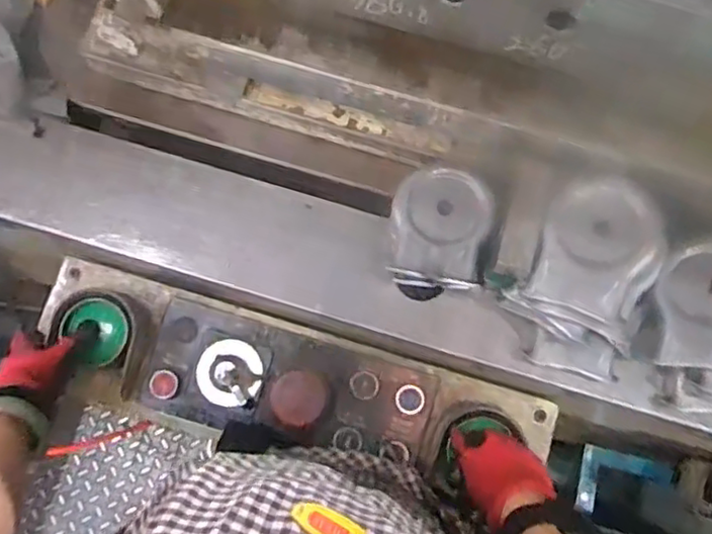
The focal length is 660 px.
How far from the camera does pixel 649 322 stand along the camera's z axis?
0.613 m

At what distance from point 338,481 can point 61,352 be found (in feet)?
1.101

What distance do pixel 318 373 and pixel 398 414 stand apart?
0.095 metres

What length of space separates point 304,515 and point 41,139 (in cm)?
52.4

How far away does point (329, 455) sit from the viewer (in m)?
0.550

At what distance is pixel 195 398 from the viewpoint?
67.8 centimetres

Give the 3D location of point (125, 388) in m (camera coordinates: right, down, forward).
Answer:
(-0.236, 0.125, 0.675)

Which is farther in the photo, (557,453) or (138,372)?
(557,453)

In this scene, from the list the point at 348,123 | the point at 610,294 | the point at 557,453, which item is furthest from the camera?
the point at 557,453

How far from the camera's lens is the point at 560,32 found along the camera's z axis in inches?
19.29

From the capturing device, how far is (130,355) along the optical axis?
670 mm

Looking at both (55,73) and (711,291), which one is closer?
(711,291)

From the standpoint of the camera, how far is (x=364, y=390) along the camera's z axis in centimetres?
68.0

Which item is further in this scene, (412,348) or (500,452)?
(412,348)

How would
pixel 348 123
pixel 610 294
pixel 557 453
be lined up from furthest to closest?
pixel 557 453 > pixel 348 123 > pixel 610 294

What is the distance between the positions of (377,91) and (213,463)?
34.4 cm

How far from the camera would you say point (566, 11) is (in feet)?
1.540

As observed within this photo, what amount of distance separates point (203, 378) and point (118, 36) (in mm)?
338

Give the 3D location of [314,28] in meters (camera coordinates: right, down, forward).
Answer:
(-0.037, -0.210, 0.580)

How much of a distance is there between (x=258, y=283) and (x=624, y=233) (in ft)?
1.165

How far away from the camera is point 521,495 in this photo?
0.536m

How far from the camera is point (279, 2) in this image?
569mm

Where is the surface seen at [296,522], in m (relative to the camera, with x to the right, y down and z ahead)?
(-0.029, 0.125, 0.323)
